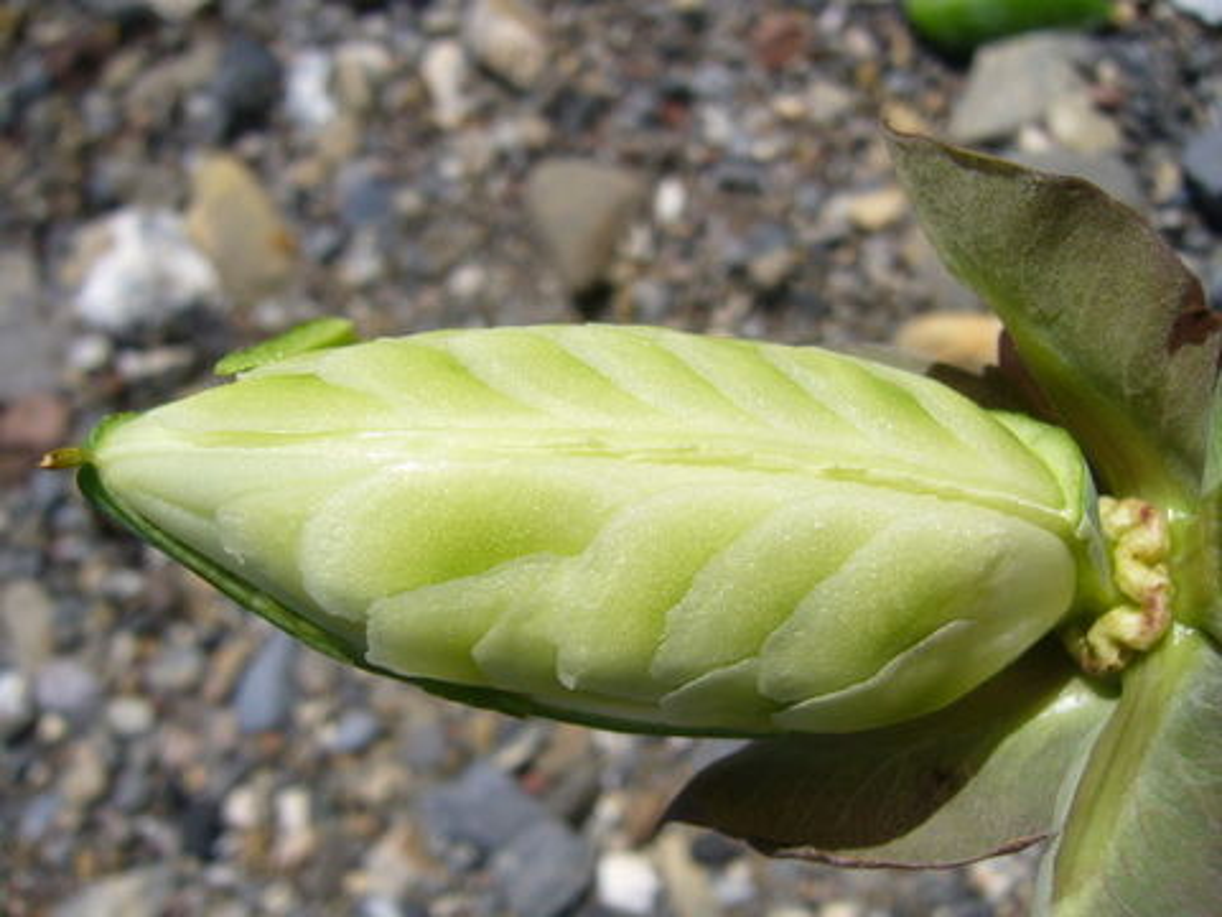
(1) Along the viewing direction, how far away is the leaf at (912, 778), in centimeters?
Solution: 11.4 cm
